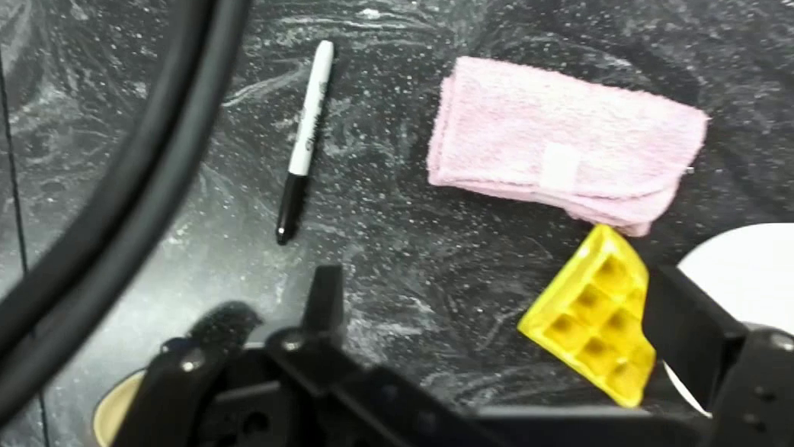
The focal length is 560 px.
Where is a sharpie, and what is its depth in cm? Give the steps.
Location: (306, 130)
Edge pixels: (282, 243), (326, 40)
Size in the image = √((326 - 282)² + (243 - 40)²) = 208 px
Physical size ≈ 13.6 cm
Depth = focal length · physical size / size in the image = 560 · 13.6 / 208 = 36.6 cm
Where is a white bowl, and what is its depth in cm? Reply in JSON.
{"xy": [786, 291], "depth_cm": 33.3}
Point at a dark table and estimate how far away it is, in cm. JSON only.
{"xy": [382, 237], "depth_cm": 37.7}
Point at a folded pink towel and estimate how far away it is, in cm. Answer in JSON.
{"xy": [565, 130], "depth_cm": 32.1}
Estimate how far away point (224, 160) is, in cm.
38.7
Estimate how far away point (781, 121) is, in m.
0.321
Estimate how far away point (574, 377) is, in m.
0.371
